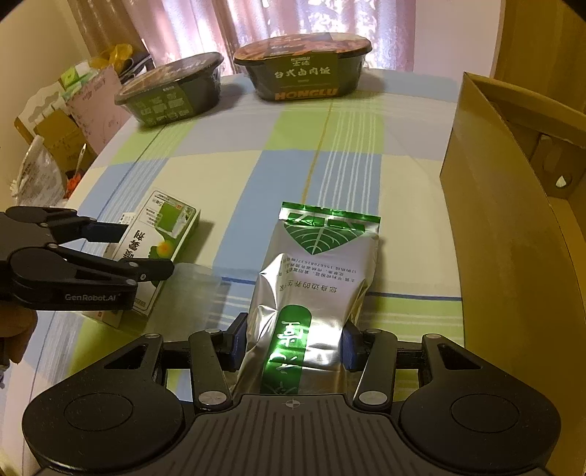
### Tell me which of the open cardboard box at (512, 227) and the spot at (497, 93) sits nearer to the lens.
the open cardboard box at (512, 227)

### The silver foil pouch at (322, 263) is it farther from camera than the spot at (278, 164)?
no

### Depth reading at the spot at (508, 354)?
approximately 0.107 meters

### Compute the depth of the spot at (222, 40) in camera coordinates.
approximately 1.001 meters

